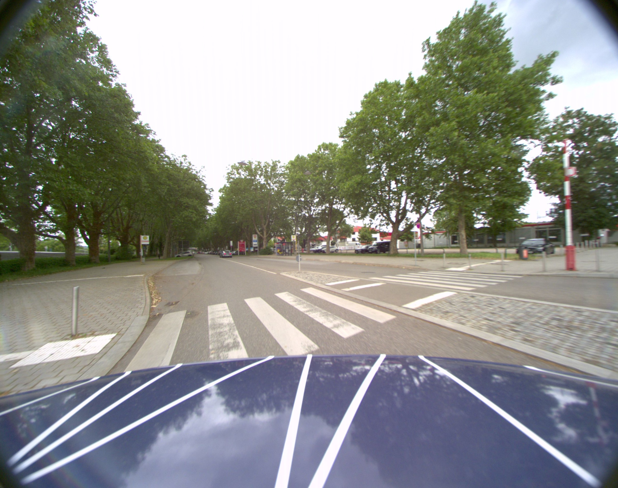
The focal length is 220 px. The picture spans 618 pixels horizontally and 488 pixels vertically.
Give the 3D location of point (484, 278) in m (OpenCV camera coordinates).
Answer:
(8.72, 1.62, 10.87)

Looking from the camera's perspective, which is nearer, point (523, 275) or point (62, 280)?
point (523, 275)

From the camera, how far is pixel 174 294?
8656mm

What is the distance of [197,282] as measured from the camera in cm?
1201

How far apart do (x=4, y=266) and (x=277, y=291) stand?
69.2 ft

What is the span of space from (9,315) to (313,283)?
9124 millimetres

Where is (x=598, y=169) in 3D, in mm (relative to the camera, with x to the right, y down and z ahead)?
(29796, -7959, 22438)

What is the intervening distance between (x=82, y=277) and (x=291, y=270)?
14.2 m

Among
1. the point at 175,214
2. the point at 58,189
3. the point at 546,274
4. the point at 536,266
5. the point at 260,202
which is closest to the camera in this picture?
the point at 546,274

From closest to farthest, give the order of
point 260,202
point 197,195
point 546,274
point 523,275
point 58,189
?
point 546,274 → point 523,275 → point 58,189 → point 197,195 → point 260,202

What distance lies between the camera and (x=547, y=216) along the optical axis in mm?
28884

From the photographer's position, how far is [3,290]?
33.7 feet

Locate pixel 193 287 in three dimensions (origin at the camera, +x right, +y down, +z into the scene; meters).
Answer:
(-5.59, 1.96, 10.42)

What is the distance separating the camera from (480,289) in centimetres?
804

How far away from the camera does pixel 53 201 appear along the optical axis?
14827 millimetres

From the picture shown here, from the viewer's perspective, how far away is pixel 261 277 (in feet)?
41.0

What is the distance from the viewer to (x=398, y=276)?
12.7 m

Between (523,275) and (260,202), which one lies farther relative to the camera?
(260,202)

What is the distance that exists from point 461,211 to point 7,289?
30.1 m

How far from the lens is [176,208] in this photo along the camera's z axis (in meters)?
39.4

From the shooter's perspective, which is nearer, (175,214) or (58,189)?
(58,189)

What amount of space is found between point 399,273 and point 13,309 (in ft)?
53.5

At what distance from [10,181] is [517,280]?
1045 inches
